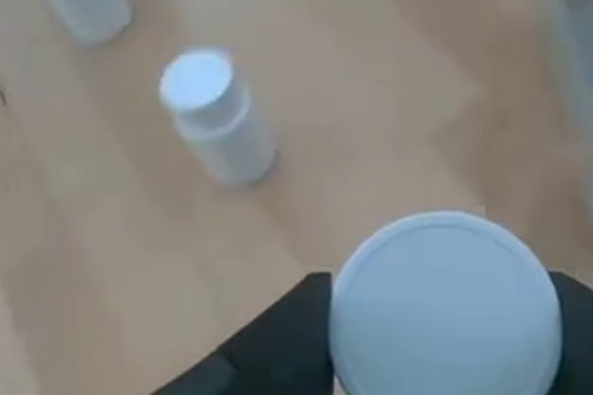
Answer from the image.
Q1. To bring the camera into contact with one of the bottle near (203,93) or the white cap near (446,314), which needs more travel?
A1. the bottle

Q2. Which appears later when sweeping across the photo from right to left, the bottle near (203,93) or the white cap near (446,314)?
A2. the bottle

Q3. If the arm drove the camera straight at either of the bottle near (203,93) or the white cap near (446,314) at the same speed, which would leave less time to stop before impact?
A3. the white cap

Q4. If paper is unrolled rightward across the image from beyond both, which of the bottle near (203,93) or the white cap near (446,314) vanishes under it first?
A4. the bottle

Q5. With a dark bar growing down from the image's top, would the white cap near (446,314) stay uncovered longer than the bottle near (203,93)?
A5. yes

